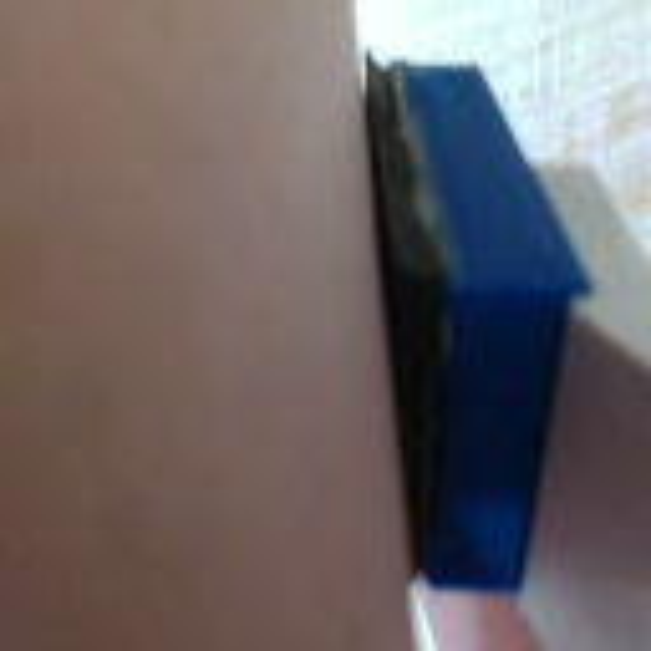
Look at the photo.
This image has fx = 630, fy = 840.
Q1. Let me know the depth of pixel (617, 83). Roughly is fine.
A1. about 19 centimetres

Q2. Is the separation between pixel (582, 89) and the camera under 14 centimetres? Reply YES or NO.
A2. NO

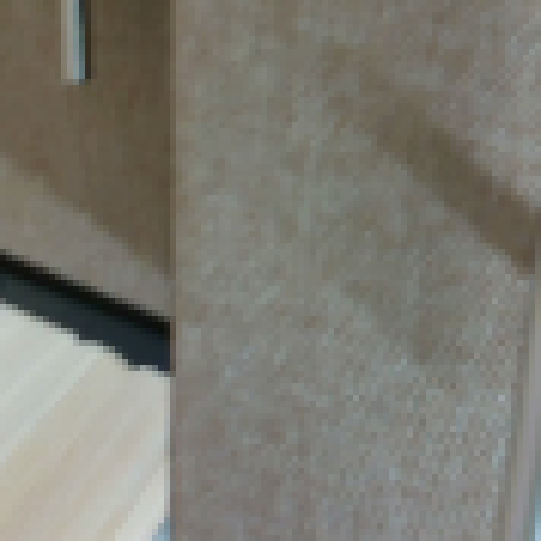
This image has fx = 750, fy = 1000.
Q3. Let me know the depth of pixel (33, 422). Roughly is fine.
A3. about 55 centimetres

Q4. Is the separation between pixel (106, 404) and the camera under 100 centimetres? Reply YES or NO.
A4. YES

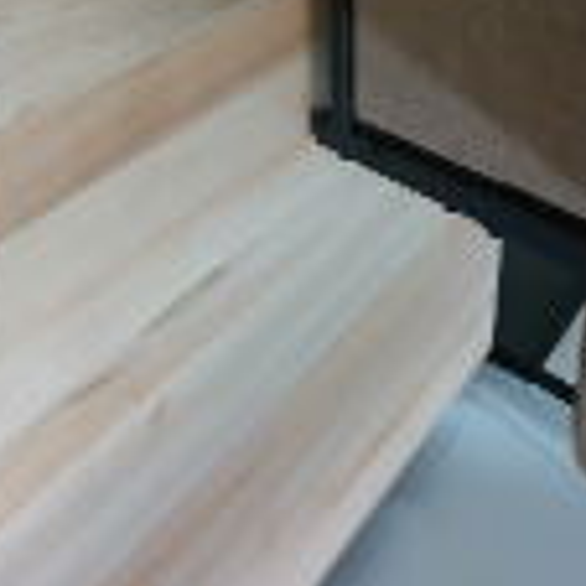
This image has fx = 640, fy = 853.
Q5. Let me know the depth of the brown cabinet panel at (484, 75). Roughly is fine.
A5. about 35 centimetres

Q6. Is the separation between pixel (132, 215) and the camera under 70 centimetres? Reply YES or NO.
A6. YES

